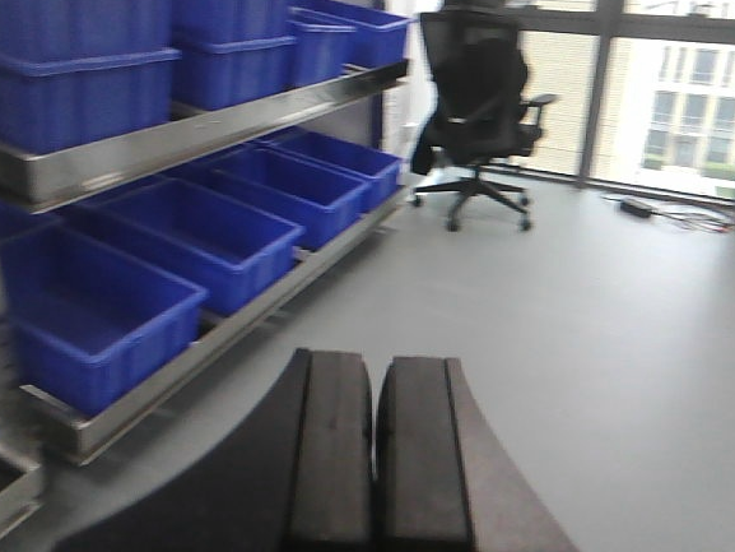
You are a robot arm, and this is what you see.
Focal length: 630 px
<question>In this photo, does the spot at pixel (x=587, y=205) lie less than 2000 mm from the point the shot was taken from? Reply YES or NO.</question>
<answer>NO</answer>
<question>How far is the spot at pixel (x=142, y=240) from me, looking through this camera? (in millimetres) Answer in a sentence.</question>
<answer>The distance between the lens and the spot at pixel (x=142, y=240) is 1656 mm.</answer>
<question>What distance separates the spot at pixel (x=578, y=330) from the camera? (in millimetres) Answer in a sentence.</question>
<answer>The range from the camera to the spot at pixel (x=578, y=330) is 2080 mm.</answer>
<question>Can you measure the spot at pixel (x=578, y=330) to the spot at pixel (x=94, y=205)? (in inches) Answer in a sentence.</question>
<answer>distance from the spot at pixel (x=578, y=330) to the spot at pixel (x=94, y=205) is roughly 59.7 in</answer>
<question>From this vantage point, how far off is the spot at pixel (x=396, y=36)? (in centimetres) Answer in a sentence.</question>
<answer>Seen from the camera, the spot at pixel (x=396, y=36) lies at a depth of 226.0 cm.</answer>
